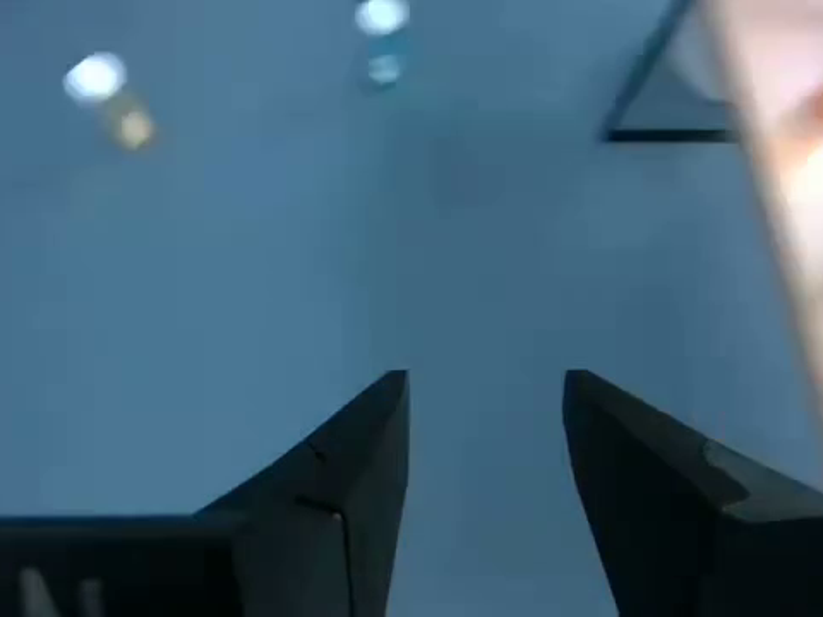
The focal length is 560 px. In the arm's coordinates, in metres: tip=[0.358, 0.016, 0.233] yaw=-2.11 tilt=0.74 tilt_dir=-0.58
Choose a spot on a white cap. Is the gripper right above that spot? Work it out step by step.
White cap: at (95, 79)
Where the gripper would land: (449, 483)
Error right in the picture ≈ -0.219 m
Error up in the picture ≈ 0.227 m
Picture right, in the arm's axes = (cos(yaw), sin(yaw)) = (cos(-2.11), sin(-2.11)) = (-0.513, -0.858)
Picture up, in the arm's axes = (-sin(yaw), cos(yaw)) = (0.858, -0.513)
Move = error right × picture right + error up × picture up = -0.219 × (-0.513, -0.858) + 0.227 × (0.858, -0.513) = (0.307, 0.071) m
Target = tip + move = (0.358, 0.016) + (0.307, 0.071) = (0.665, 0.087) m
Length of the move = √(0.307² + 0.071²) = 0.315 m
Lined up (within 0.02 m)? 0.315 ≥ 0.02, so no
